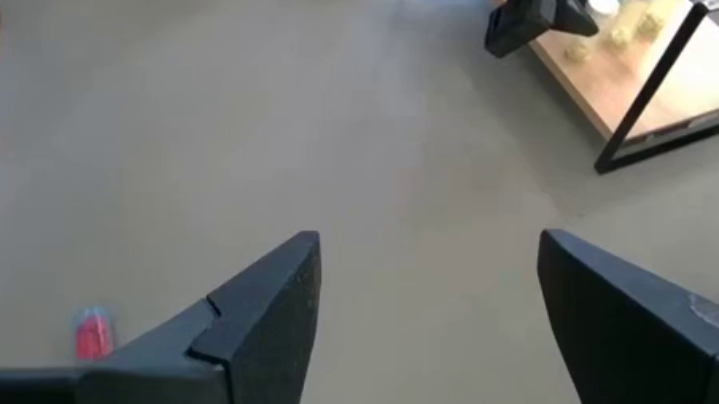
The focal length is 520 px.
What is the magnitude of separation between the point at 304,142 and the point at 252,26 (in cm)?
16.8

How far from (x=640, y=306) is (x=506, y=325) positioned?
32.0cm

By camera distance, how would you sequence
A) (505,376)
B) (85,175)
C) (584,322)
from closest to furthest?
(584,322), (505,376), (85,175)

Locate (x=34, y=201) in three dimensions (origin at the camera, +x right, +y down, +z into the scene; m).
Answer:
(-0.259, -0.001, 0.431)

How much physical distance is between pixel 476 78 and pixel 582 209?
0.560ft

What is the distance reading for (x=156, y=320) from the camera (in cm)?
37.8

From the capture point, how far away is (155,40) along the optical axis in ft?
1.746

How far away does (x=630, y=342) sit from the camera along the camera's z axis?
0.238 ft

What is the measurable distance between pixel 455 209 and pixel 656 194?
18.0cm

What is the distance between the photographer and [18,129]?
0.470 metres

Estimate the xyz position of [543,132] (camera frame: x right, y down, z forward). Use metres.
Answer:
(0.173, -0.065, 0.474)

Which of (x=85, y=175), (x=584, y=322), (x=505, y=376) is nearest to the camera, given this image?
(x=584, y=322)

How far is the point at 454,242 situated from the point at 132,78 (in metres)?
0.340

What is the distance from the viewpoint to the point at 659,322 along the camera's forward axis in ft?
0.215

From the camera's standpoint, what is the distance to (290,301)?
8.5 cm

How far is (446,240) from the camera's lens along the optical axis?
411mm

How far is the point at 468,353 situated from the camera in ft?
1.192

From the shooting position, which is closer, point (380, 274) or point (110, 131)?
point (380, 274)

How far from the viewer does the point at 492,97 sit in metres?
0.498

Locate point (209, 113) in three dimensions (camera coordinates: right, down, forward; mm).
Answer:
(-136, -81, 481)

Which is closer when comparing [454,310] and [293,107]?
[454,310]

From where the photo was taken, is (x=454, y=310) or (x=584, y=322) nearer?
(x=584, y=322)

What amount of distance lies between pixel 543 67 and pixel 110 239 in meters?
0.431
